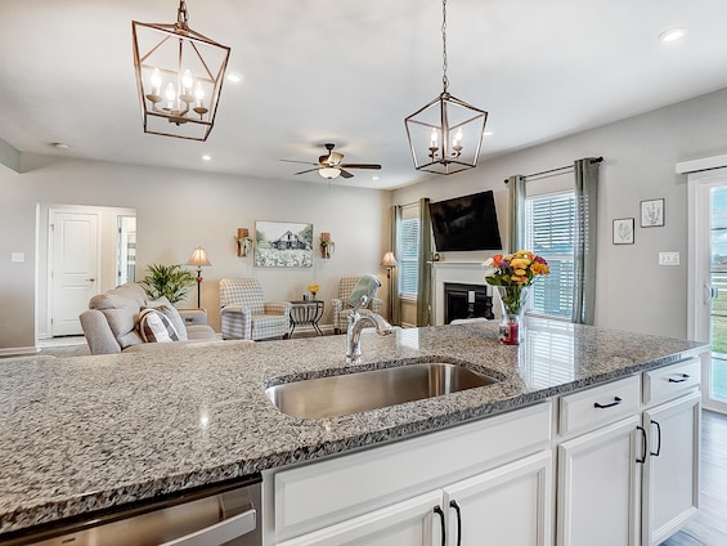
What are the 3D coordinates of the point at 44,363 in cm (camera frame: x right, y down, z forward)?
(-116, 33, 146)

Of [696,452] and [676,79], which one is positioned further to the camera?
[676,79]

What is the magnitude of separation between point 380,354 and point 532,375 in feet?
1.96

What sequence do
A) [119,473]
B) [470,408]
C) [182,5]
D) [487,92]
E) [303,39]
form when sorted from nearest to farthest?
[119,473], [470,408], [182,5], [303,39], [487,92]

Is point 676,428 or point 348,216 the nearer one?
point 676,428

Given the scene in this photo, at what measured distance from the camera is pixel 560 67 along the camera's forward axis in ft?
9.26

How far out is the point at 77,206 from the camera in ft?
18.5

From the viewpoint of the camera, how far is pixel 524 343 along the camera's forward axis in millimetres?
1843

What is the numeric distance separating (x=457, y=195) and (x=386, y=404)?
4999mm

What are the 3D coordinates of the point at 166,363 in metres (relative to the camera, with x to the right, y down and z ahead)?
(-0.73, 0.34, 1.46)

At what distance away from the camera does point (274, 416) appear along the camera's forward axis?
0.94m

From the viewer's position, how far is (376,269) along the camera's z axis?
764 centimetres

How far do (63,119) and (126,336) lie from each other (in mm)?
2627

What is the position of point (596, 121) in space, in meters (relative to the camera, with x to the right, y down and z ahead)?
(2.42, -1.57, 3.86)

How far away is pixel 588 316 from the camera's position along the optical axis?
3.98 m

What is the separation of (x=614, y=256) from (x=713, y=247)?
813mm

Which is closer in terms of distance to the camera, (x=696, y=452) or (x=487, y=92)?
(x=696, y=452)

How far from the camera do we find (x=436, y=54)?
2683 mm

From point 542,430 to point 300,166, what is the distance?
5.43 meters

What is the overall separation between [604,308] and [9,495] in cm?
459

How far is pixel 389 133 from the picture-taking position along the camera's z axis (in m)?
4.37

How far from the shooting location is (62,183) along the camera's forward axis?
553cm

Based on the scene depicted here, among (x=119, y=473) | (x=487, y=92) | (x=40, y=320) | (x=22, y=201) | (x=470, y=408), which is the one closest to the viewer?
(x=119, y=473)
